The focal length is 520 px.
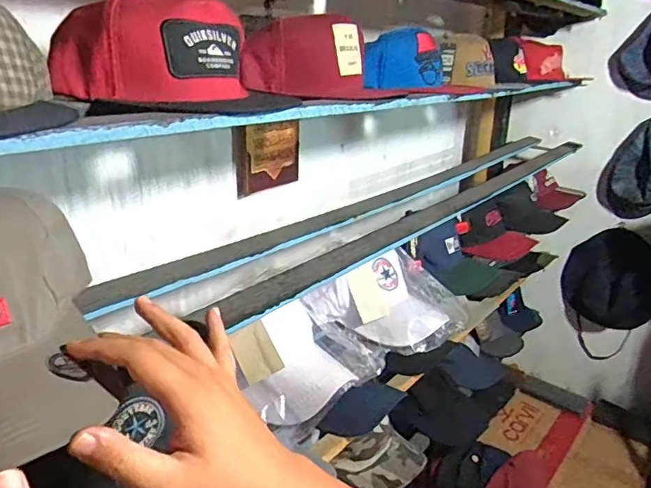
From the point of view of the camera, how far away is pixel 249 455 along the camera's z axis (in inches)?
13.90

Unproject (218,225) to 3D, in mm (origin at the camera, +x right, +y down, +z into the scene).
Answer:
(-190, -34, 944)

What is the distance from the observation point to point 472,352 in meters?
1.329

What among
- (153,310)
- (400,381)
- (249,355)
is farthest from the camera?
(400,381)

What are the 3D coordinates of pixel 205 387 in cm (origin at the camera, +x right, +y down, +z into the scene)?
(-8.1, 9.7, 36.4)

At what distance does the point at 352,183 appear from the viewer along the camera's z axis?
3.942 ft

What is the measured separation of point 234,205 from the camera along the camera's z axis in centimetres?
94.8

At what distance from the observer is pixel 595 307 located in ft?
4.960

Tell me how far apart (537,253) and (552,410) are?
465 mm

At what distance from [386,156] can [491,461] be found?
0.746 meters

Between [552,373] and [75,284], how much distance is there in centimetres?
159.0

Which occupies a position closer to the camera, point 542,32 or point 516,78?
point 516,78

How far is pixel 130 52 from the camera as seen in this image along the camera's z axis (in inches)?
18.57

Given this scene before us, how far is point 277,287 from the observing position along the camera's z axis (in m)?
0.543

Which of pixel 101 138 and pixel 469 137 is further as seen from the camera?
pixel 469 137

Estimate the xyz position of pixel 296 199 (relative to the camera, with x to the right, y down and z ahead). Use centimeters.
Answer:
(-5.9, -9.1, 106.8)

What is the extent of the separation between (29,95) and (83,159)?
349 millimetres

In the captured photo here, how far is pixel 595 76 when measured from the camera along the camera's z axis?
1.357 metres

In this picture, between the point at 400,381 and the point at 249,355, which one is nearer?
the point at 249,355

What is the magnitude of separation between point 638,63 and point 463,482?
1.078m

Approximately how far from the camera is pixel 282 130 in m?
0.980

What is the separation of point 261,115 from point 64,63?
17.9 centimetres

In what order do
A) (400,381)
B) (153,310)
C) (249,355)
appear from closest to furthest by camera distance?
1. (153,310)
2. (249,355)
3. (400,381)
